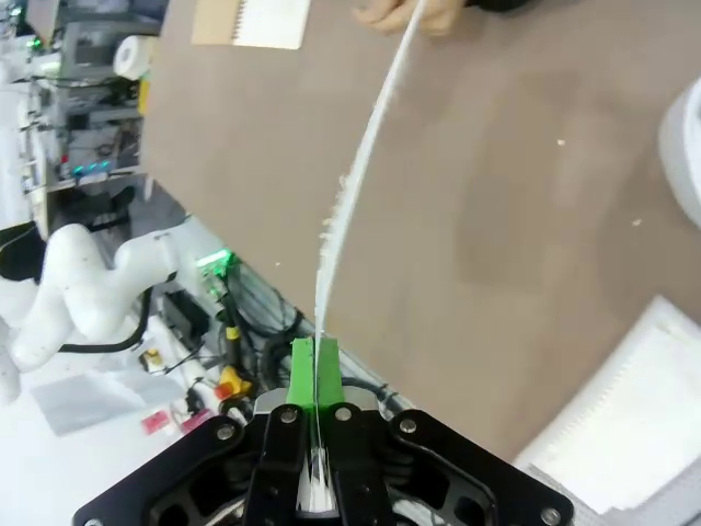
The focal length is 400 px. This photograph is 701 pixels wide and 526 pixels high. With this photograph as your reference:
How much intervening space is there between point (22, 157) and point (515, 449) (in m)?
2.593

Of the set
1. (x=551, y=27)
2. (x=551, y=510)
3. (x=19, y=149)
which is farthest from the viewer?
(x=19, y=149)

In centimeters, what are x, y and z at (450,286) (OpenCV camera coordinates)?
(11.3, 1.6, 44.4)

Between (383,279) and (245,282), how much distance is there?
0.484 metres

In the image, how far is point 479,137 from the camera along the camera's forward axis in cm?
37.6

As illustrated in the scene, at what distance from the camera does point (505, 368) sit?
1.407ft

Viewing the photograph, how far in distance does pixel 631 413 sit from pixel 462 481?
0.397 metres

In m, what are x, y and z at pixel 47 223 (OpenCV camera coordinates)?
(-1.827, -0.296, 1.891)

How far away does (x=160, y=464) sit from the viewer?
0.269 feet

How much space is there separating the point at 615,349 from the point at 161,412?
4.736ft

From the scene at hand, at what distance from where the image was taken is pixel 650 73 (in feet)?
0.829

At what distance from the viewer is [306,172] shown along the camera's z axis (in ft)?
1.717

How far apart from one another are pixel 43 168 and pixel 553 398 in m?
2.405

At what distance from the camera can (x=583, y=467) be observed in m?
0.390

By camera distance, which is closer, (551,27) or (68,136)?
(551,27)

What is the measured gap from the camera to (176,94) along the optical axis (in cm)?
65.6

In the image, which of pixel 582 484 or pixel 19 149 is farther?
pixel 19 149

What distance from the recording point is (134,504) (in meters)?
0.068

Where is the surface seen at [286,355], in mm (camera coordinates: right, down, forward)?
(-146, 188, 878)

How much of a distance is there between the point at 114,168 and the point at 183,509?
2.926 meters

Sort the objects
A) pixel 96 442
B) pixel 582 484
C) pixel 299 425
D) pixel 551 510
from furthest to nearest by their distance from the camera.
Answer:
pixel 96 442, pixel 582 484, pixel 299 425, pixel 551 510

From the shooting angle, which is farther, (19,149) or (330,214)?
(19,149)

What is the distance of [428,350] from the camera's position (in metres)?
0.486
